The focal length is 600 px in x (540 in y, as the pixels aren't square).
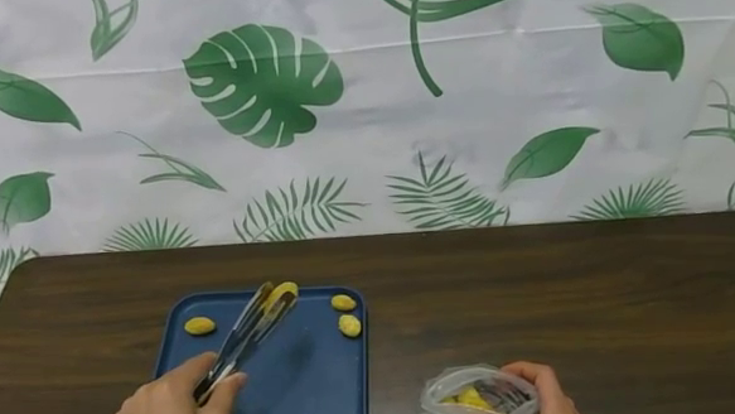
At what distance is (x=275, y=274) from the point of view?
731 millimetres

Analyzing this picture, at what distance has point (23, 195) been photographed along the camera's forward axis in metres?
0.695

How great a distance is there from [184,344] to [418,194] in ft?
1.064

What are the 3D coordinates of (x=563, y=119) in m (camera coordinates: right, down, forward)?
(0.204, -0.100, 0.636)

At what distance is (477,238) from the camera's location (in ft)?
2.480

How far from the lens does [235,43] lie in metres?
0.567

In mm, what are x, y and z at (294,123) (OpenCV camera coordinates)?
(-75, -95, 634)

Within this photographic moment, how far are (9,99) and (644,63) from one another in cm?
61.6

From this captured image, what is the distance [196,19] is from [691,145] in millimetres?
533

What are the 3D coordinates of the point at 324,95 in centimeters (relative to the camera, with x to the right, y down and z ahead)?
(-4.2, -12.1, 60.9)

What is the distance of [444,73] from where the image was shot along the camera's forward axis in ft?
1.964

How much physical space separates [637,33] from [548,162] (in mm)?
171

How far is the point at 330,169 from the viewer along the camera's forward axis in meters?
0.683

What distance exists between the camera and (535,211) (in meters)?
0.737

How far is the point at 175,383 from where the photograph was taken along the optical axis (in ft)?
1.471

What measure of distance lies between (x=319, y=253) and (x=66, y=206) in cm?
30.1

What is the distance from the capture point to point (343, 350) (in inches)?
24.54
